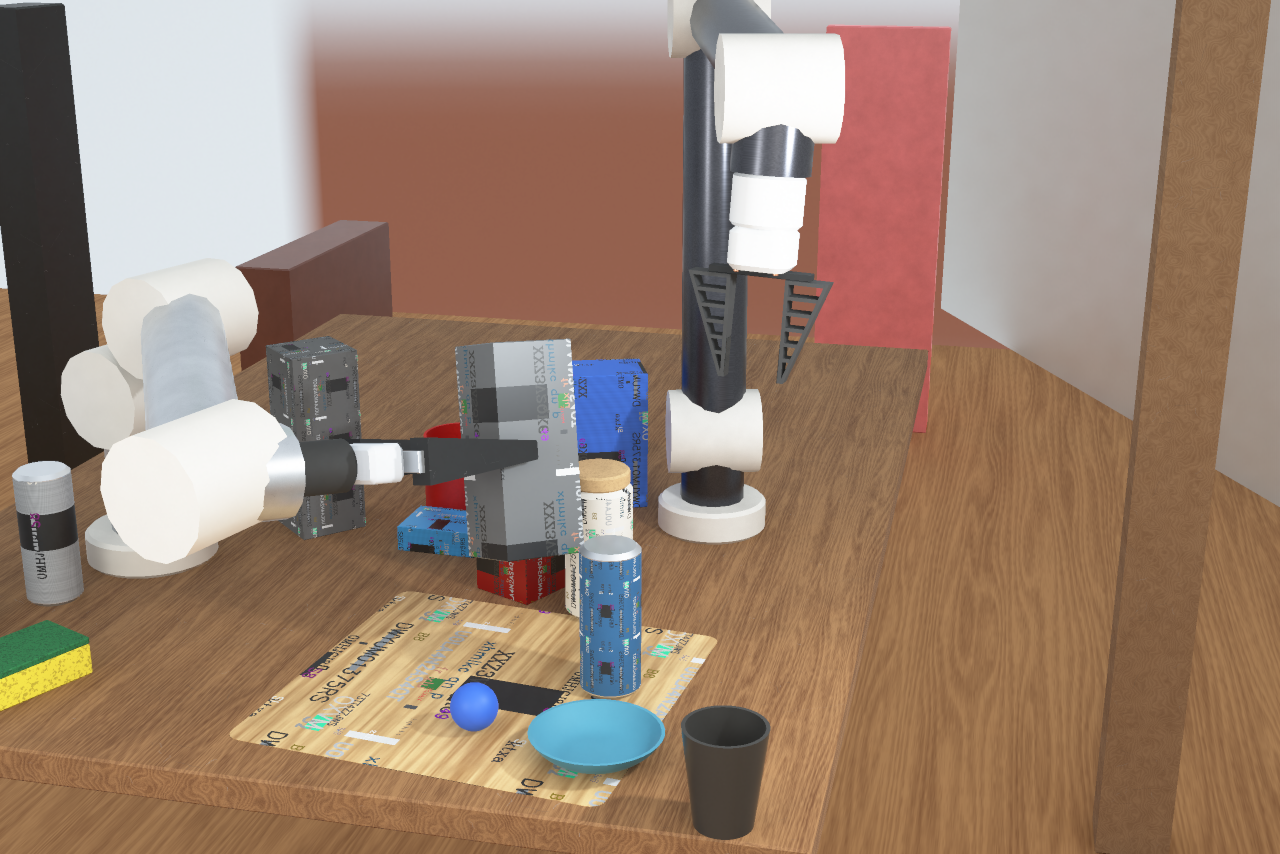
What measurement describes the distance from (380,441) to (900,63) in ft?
11.339

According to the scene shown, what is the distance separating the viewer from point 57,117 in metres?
3.404

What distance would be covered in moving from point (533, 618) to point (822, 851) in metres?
1.327

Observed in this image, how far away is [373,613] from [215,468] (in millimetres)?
386

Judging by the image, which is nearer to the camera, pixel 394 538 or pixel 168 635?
pixel 168 635

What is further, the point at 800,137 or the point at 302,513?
the point at 302,513

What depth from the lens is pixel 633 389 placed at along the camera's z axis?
178.5 centimetres

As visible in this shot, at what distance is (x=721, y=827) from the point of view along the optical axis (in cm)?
117.0

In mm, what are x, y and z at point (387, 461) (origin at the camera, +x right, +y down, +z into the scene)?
(-205, 28, 1303)

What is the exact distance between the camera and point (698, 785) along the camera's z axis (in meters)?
1.164

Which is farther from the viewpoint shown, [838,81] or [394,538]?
[394,538]

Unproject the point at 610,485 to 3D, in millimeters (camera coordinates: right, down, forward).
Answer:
(-27, 54, 1488)

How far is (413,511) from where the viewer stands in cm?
181.5

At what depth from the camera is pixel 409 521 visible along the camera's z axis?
1708mm

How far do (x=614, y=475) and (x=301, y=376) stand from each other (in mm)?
391

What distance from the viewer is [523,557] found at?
139.4 centimetres

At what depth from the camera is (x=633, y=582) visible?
135.4 centimetres
